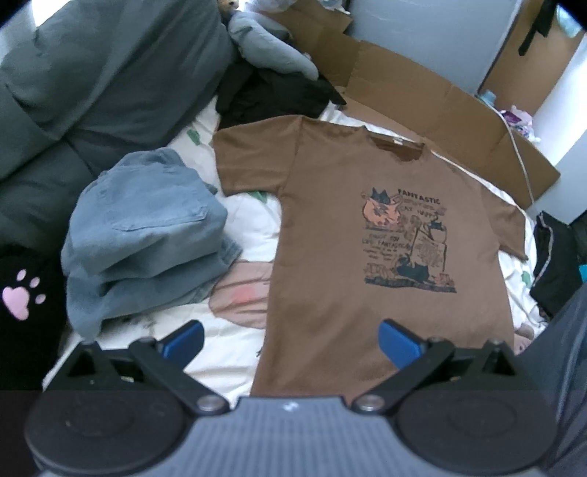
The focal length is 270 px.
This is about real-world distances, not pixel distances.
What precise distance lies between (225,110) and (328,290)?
1.427 ft

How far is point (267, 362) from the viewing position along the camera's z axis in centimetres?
35.2

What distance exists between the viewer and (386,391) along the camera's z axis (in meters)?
0.062

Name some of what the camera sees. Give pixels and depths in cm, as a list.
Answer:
- brown T-shirt (341, 235): 47.7 cm
- white cartoon bedsheet (249, 220): 46.2 cm

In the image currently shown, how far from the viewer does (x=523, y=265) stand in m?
0.541

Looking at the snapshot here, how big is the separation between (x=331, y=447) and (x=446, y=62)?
3.081 ft

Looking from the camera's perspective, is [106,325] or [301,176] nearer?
[106,325]

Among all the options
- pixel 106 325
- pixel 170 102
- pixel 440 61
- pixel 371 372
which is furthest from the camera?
pixel 440 61

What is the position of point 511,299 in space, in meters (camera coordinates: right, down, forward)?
(0.515, 0.104, 0.489)

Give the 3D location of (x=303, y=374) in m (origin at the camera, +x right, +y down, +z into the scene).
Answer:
(0.014, 0.163, 0.353)

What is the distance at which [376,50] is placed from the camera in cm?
61.8

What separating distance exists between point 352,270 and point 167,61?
0.528 metres

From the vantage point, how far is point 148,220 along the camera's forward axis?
11.58 inches

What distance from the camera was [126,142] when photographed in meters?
0.409

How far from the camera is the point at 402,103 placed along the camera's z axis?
714mm

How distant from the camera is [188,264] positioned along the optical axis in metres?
0.368

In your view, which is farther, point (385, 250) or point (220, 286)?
point (385, 250)

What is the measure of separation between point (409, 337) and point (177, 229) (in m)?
0.282
